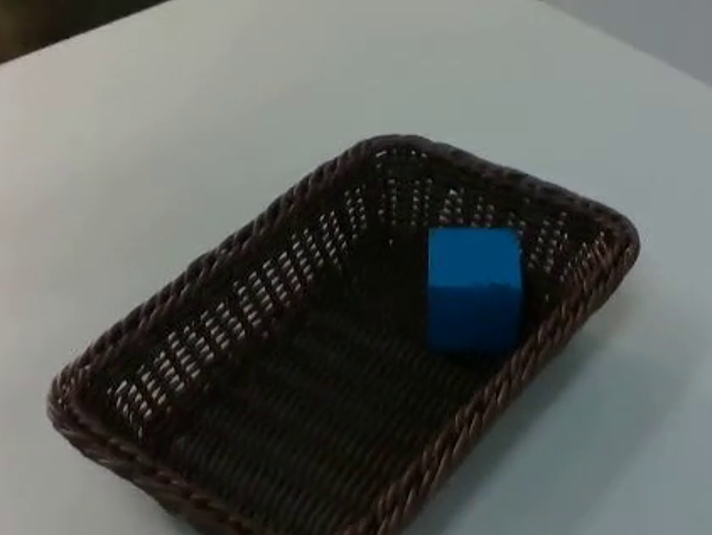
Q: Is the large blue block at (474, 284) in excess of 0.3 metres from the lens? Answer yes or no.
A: yes
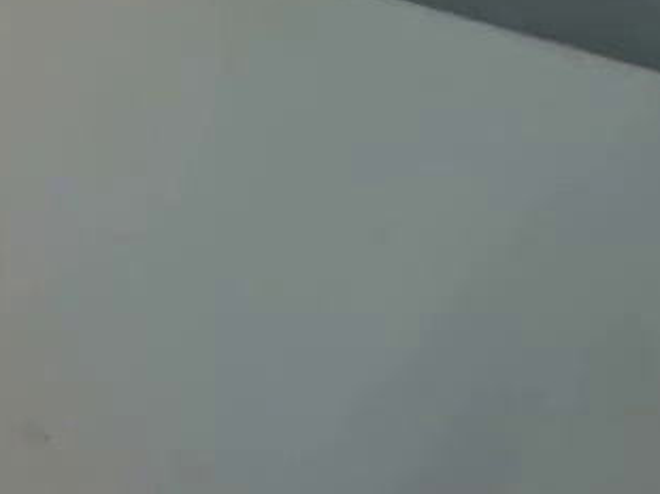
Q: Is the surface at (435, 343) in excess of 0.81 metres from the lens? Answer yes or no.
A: no
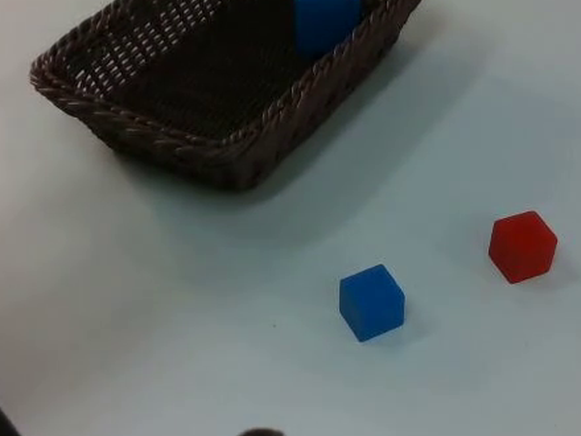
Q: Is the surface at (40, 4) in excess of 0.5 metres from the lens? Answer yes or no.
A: yes
